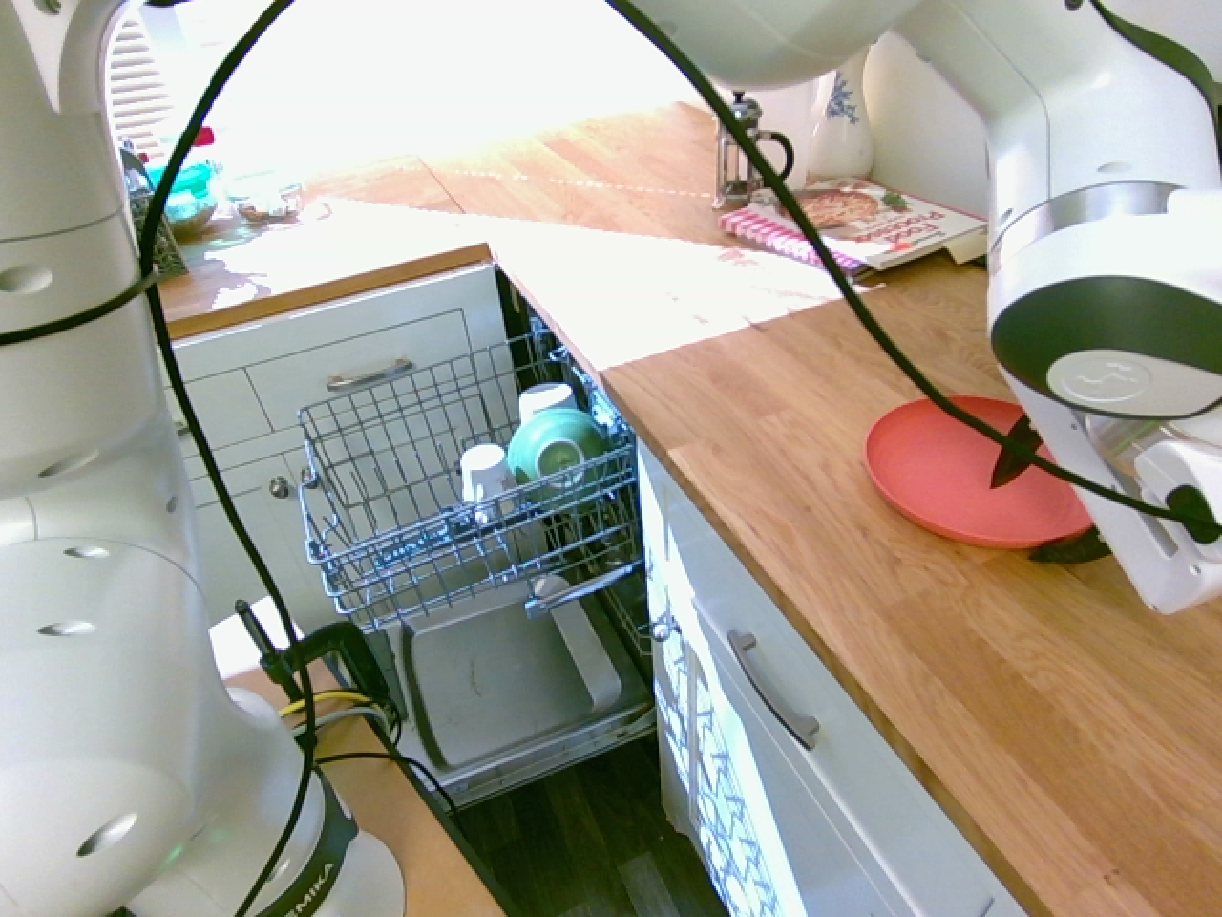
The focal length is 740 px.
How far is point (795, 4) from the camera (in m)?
0.212
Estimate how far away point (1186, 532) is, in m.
0.399
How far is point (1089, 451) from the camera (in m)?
0.465
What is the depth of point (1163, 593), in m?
0.436
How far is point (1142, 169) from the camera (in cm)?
31.3
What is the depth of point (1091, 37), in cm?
33.0
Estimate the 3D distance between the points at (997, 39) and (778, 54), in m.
0.165
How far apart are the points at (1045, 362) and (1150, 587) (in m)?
0.211
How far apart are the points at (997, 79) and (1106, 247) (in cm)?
10.4
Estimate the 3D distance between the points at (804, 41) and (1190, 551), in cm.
36.4
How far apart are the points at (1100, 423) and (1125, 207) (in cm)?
15.1
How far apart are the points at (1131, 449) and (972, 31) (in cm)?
23.4
